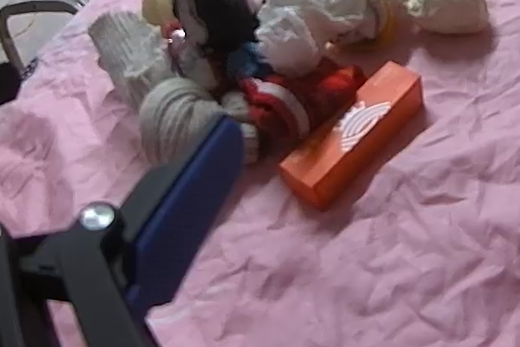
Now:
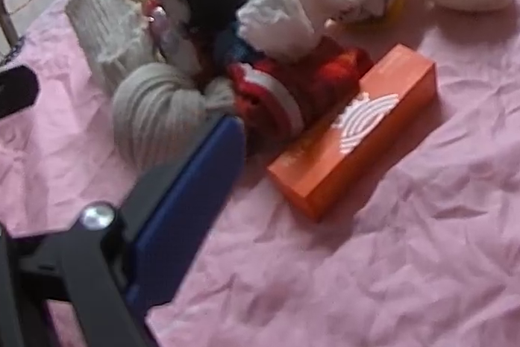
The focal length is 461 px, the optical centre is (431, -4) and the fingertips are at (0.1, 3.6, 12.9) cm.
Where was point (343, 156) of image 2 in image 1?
[344, 153]
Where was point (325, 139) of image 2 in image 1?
[328, 140]
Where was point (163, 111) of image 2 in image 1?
[187, 119]
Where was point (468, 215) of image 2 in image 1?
[450, 201]
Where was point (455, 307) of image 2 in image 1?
[442, 277]
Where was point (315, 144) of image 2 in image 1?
[320, 143]
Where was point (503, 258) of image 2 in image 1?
[481, 235]
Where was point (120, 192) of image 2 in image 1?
[124, 193]
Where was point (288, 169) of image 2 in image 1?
[297, 165]
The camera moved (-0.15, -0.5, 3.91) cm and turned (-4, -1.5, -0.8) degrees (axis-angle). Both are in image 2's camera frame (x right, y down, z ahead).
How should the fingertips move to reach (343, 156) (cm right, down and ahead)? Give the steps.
In image 1: (344, 153)
Lens distortion: small
Corrected for the turn = (344, 153) rotated by (4, 1.5, 0.8) degrees = (356, 116)
Disparity in y = 116 − 156 = -40 px
Pixels from centre = 116 − (-4) = 120 px
Depth = (focal length × move down − pixels from centre × move ahead) / disparity = (461 × (-0.5) − 120 × 3.91) / (-40) = (-230.5 − 469.2) / (-40) = -699.7 / (-40) = 17.5 cm
Right of the camera ≈ -3.6 cm
Down from the camera ≈ 6.4 cm
From the fingertips = (right, down, depth) − fingertips = (-3.6, 6.4, 17.5) − (0.1, 3.6, 12.9) = (-3.7, 2.8, 4.6) cm
Between the fingers? no
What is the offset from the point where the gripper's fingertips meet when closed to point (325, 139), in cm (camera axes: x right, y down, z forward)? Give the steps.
In image 1: (328, 140)
Lens distortion: small
Corrected for the turn = (328, 140) rotated by (4, 1.5, 0.8) degrees = (341, 103)
Disparity in y = 103 − 139 = -36 px
Pixels from centre = 103 − (-4) = 107 px
Depth = (focal length × move down − pixels from centre × move ahead) / disparity = (461 × (-0.5) − 107 × 3.91) / (-36) = (-230.5 − 418.37) / (-36) = -648.87 / (-36) = 18.0 cm
Right of the camera ≈ -4.4 cm
Down from the camera ≈ 5.9 cm
From the fingertips = (right, down, depth) − fingertips = (-4.4, 5.9, 18.0) − (0.1, 3.6, 12.9) = (-4.5, 2.3, 5.1) cm
Between the fingers? no
